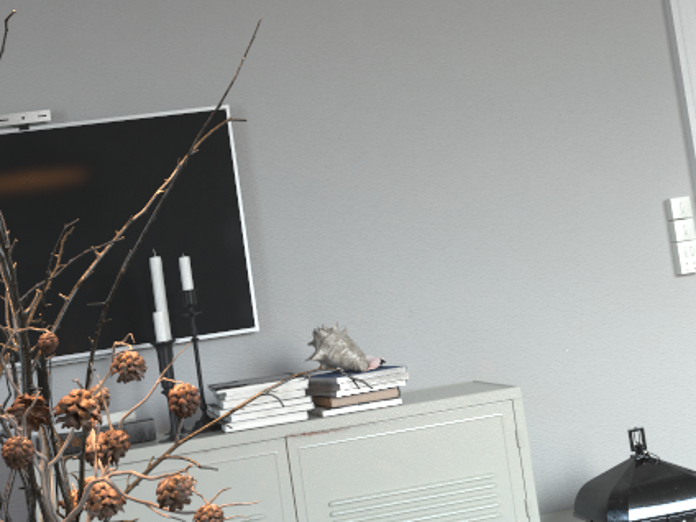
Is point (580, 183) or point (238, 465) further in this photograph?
point (580, 183)

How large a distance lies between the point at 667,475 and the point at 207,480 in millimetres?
1123

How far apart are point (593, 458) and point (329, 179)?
1.07 metres

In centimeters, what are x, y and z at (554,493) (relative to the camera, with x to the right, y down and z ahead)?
(57, 64, 405)

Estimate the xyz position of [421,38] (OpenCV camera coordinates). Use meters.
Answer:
(0.20, -0.62, 4.03)

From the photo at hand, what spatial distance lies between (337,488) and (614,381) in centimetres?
105

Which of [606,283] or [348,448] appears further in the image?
[606,283]

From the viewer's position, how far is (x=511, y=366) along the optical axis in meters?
4.04

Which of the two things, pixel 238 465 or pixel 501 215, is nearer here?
pixel 238 465

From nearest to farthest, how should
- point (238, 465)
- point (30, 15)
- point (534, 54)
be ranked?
point (238, 465)
point (30, 15)
point (534, 54)

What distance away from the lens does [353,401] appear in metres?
3.49

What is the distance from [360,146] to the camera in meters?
3.98

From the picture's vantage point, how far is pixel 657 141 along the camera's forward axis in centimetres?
415

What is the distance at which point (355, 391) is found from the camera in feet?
11.4

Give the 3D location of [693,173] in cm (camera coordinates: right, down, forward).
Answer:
(99, -25, 416)

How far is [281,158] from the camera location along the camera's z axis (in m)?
3.94

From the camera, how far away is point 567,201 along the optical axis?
4.10m

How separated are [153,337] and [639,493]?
50.7 inches

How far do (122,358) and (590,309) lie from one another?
296cm

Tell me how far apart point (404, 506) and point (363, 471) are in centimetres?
13

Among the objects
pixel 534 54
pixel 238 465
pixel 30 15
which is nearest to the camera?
pixel 238 465

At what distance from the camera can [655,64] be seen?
13.7ft

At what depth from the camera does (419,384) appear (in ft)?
13.1
